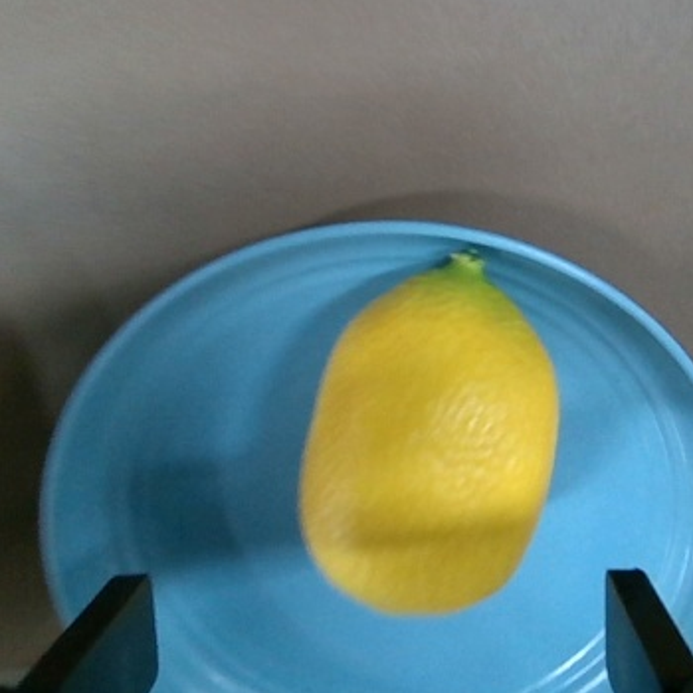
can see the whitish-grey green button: no
